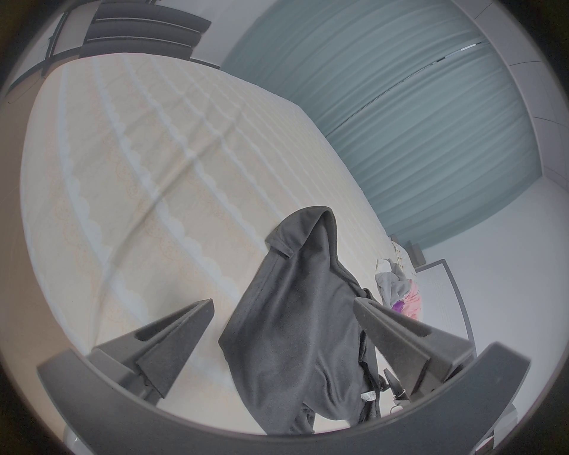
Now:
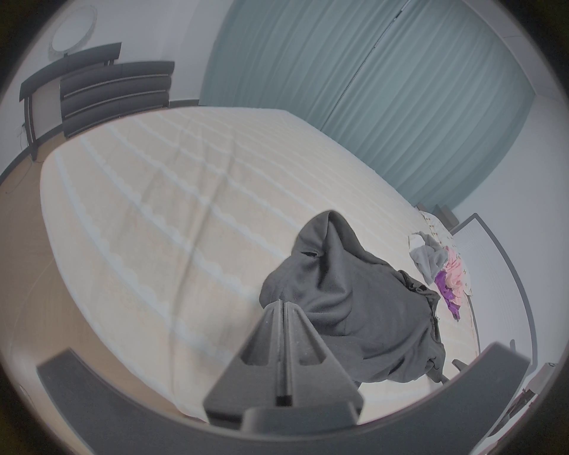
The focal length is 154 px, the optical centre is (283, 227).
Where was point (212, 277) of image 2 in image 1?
[171, 235]
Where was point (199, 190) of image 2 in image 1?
[188, 142]
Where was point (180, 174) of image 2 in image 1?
[174, 121]
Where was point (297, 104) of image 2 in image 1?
[312, 105]
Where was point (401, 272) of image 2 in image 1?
[365, 290]
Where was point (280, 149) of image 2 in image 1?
[282, 136]
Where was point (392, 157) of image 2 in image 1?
[383, 185]
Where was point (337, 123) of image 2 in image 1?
[343, 136]
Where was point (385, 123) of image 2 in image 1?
[387, 152]
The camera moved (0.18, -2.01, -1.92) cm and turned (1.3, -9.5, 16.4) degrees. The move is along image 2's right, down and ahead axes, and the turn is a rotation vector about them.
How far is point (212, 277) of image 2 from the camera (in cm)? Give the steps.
Same point in image 1: (171, 235)
Lens distortion: too large to triangulate
Depth by eye ≈ 16.9 cm
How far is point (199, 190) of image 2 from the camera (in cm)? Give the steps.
Same point in image 1: (188, 142)
Lens distortion: too large to triangulate
Depth by eye ≈ 23.4 cm
